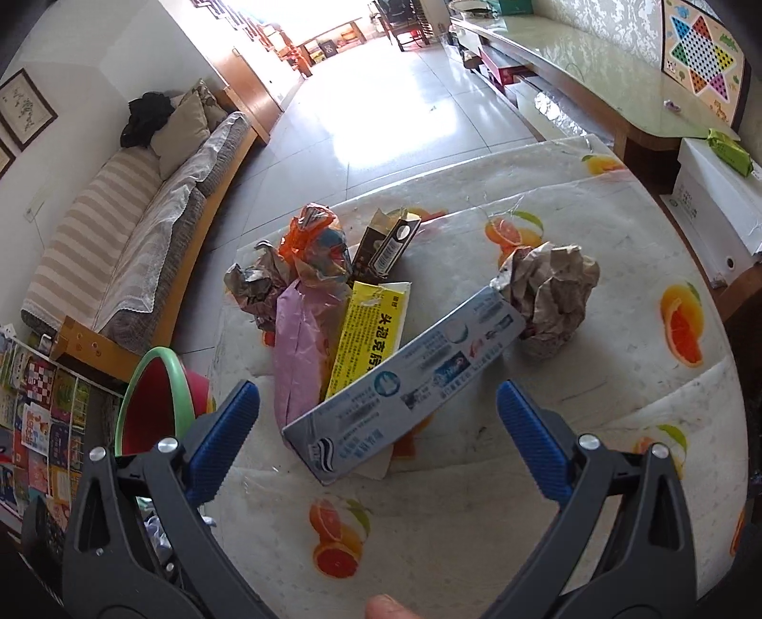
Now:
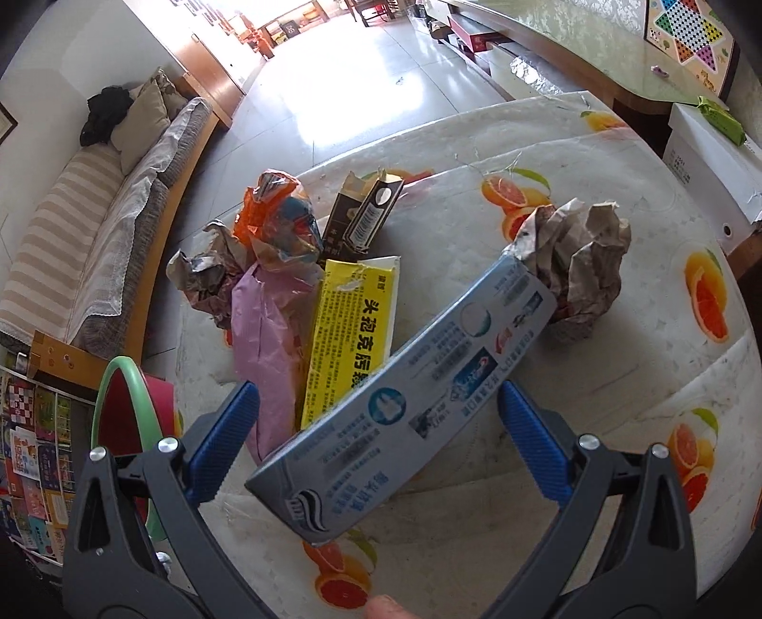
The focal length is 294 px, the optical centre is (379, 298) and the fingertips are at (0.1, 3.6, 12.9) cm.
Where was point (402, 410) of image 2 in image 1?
[397, 387]
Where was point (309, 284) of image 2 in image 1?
[339, 299]
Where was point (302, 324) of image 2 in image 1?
[330, 331]
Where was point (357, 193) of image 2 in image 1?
[382, 227]
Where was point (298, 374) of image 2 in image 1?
[325, 368]
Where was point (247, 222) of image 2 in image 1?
[291, 245]
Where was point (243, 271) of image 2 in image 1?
[286, 284]
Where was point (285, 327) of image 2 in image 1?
[318, 331]
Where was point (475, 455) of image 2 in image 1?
[457, 444]
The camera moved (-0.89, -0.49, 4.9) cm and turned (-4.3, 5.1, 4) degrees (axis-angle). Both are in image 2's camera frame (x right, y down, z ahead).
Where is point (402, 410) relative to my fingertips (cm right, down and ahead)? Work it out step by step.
In image 1: (397, 387)
Lens distortion: small
Corrected for the turn = (397, 387) rotated by (4.3, -5.1, -4) degrees = (376, 363)
Disparity in y = 363 - 410 = -47 px
Pixels from centre = 363 - 298 = 65 px
Depth = (focal length * move down - pixels from centre * move ahead) / disparity = (294 * (-0.49) - 65 * 4.9) / (-47) = (-144.06 - 318.5) / (-47) = -462.56 / (-47) = 9.8 cm
Right of the camera ~ 0.8 cm
Down from the camera ~ 3.9 cm
Offset = (right, down, depth) - fingertips = (0.8, 3.9, 9.8) - (0.1, 3.6, 12.9) = (0.7, 0.3, -3.1) cm
Would the fingertips close on that exact spot? maybe
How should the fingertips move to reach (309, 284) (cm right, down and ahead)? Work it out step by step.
In image 1: (339, 299)
Lens distortion: small
Corrected for the turn = (339, 299) rotated by (4.3, -5.1, -4) degrees = (311, 281)
Disparity in y = 281 - 284 = -3 px, too small to triangulate
Depth by eye ~ 18.5 cm
Right of the camera = (x - centre x) * depth / focal length = (309 - 379) * 18.5 / 294 = -4.4 cm
Down from the camera = (y - centre y) * depth / focal length = (284 - 298) * 18.5 / 294 = -0.9 cm
Offset = (right, down, depth) - fingertips = (-4.4, -0.9, 18.5) - (0.1, 3.6, 12.9) = (-4.5, -4.5, 5.6) cm
Would the fingertips close on that exact spot? no
